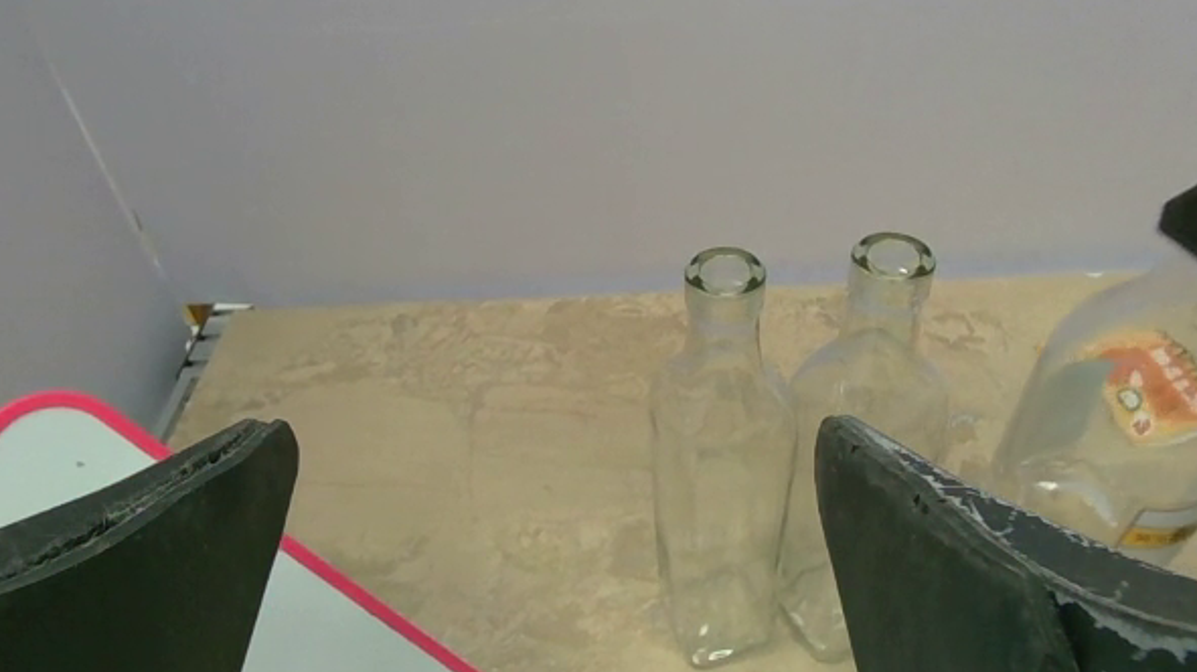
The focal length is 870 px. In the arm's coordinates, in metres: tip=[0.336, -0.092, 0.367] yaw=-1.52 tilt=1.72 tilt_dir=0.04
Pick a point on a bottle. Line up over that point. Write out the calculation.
Bottle: pixel (717, 393)
Going straight down, the gripper lands: below the picture
Gap right in the picture ≈ 0.044 m
Gap up in the picture ≈ 0.139 m
Picture right, in the arm's axes = (cos(yaw), sin(yaw)) = (cos(-1.52), sin(-1.52)) = (0.051, -0.999)
Picture up, in the arm's axes = (-sin(yaw), cos(yaw)) = (0.999, 0.051)
Move = gap right * picture right + gap up * picture up = 0.044 * (0.051, -0.999) + 0.139 * (0.999, 0.051) = (0.141, -0.037) m
Target = tip + move = (0.336, -0.092) + (0.141, -0.037) = (0.477, -0.129) m
Length of the move = sqrt(0.141^2 + (-0.037)^2) = 0.146 m
Lined up to begin with (within 0.02 m)? 0.146 >= 0.02, so no
